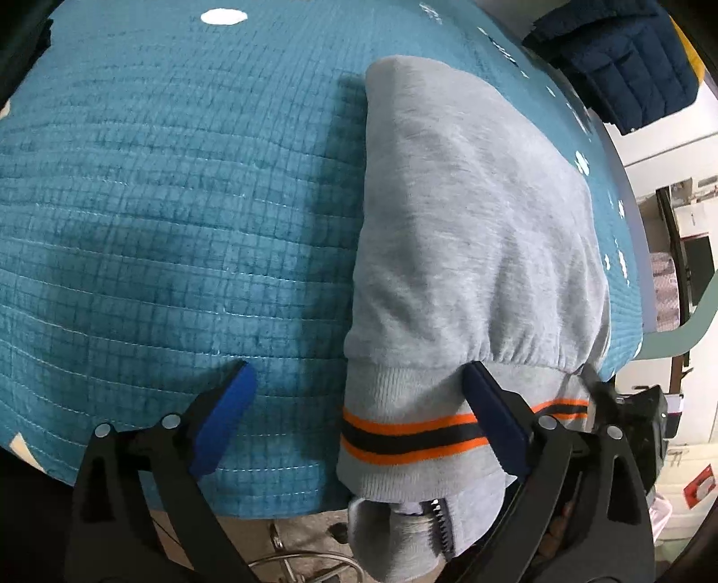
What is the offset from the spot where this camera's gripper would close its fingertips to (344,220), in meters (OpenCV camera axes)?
(-0.007, -0.071, 0.008)

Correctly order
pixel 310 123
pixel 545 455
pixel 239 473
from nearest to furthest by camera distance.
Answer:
1. pixel 545 455
2. pixel 239 473
3. pixel 310 123

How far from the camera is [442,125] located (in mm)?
113

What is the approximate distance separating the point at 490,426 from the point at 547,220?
0.126m

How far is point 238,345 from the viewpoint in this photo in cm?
10.7

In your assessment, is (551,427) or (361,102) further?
(361,102)

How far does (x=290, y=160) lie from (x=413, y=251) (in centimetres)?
8.3

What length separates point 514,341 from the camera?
118mm

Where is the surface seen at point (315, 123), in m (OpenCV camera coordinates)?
(-0.026, -0.100, 0.141)

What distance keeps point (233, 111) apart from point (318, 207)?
0.078m

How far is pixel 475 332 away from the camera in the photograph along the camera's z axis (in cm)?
11.0

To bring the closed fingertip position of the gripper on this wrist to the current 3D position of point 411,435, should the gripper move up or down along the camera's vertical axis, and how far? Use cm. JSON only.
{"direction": "down", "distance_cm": 2.3}

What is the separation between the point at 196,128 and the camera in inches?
4.27

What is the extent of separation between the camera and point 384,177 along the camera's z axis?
0.378ft

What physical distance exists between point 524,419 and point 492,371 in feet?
0.150

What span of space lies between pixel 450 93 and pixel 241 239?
0.137 meters

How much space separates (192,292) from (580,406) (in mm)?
267

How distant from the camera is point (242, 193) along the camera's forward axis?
11.7 centimetres

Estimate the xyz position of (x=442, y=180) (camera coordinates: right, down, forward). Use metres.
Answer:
(0.036, -0.048, 0.110)

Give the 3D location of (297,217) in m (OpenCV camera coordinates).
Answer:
(-0.029, -0.036, 0.128)

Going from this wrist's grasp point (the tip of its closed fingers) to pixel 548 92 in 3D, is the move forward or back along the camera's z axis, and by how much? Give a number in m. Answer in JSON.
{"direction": "forward", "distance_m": 0.361}

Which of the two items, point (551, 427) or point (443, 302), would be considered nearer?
point (551, 427)

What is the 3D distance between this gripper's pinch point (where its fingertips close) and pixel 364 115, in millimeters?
154

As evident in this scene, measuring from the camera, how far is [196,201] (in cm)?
10.6

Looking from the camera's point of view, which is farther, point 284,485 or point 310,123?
point 310,123

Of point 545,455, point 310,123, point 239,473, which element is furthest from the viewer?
point 310,123

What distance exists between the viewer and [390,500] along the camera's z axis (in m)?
0.093
